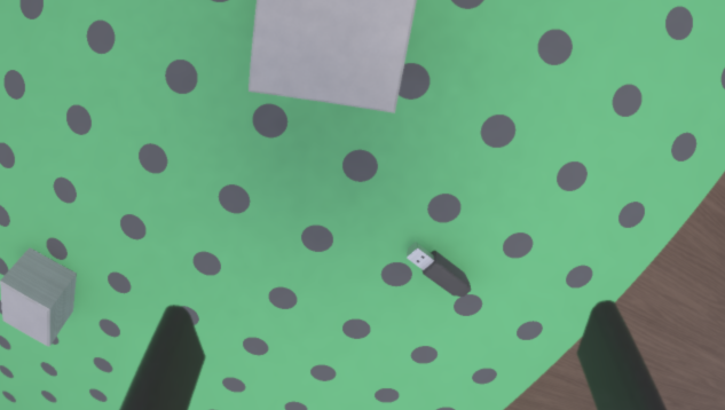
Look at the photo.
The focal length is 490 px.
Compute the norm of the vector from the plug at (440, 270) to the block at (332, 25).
140 mm
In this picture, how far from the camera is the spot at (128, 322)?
292 mm
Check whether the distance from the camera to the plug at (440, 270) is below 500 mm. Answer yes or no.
yes
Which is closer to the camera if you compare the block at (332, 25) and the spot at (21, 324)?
the block at (332, 25)
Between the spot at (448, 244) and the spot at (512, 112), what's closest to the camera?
the spot at (512, 112)
